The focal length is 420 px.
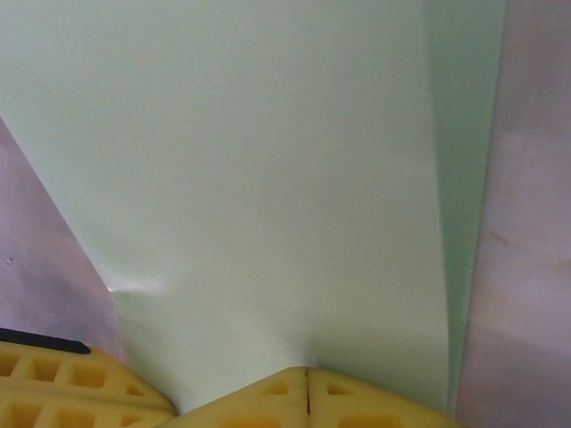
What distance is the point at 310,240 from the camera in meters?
0.08

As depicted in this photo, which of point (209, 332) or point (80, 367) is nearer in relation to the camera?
point (209, 332)

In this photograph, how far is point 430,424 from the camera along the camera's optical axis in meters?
0.06

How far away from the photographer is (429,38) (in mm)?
62

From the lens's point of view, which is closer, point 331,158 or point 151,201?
point 331,158

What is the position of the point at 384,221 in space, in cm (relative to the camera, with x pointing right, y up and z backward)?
(1.7, -0.1, -7.3)

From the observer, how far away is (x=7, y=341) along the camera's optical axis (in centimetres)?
12.8

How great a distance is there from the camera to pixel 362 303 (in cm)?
8.0

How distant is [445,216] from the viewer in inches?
2.63

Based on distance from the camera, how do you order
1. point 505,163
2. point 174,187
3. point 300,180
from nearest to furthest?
1. point 505,163
2. point 300,180
3. point 174,187

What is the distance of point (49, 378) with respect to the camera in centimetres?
12.7

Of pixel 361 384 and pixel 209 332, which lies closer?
pixel 361 384

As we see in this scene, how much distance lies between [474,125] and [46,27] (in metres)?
0.11

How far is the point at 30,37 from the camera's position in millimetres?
122

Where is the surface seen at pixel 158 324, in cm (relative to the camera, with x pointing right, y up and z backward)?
(-3.7, -3.2, -12.1)

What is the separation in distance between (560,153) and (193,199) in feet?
0.24

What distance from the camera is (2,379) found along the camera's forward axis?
0.373ft

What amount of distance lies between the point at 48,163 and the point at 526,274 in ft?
0.44

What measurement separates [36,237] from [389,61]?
0.456 ft

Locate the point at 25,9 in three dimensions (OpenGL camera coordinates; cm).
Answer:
(-7.2, 5.7, -12.1)

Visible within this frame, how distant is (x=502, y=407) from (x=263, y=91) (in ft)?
0.23

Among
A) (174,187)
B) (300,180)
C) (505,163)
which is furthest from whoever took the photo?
(174,187)

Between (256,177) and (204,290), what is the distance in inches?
1.39
